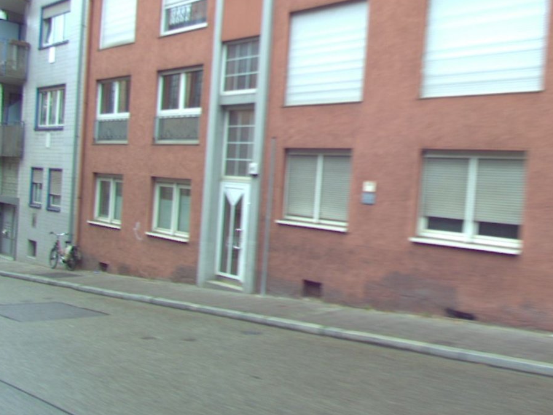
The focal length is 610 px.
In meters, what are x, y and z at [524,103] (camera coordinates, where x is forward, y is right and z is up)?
(8.55, 3.62, 1.48)

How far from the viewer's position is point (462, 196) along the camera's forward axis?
374 inches

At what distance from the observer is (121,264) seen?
58.4 ft

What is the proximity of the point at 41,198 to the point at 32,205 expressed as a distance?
95 cm

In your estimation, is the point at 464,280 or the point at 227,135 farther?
the point at 227,135

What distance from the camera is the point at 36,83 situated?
23.0m

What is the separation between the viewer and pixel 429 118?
9.83 meters

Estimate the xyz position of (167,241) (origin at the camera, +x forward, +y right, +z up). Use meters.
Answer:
(16.07, -2.68, -0.84)

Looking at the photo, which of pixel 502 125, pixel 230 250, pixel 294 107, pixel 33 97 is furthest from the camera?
pixel 33 97

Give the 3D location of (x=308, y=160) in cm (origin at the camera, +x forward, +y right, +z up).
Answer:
(1237, 67, 92)

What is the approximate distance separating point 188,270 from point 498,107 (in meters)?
8.89

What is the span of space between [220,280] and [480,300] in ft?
23.4

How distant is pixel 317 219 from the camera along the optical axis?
39.6 feet

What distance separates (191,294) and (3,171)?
1534 centimetres

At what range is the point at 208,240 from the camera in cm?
1460

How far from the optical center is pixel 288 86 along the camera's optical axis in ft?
42.0

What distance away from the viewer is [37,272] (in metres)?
19.3

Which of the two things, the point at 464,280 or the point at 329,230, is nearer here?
the point at 464,280

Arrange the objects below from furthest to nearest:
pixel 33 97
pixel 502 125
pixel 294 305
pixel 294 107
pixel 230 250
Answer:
1. pixel 33 97
2. pixel 230 250
3. pixel 294 107
4. pixel 294 305
5. pixel 502 125

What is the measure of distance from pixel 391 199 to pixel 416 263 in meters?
1.21

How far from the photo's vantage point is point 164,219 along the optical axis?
16658 mm

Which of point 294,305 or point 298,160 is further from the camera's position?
point 298,160

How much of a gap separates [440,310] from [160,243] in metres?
8.69
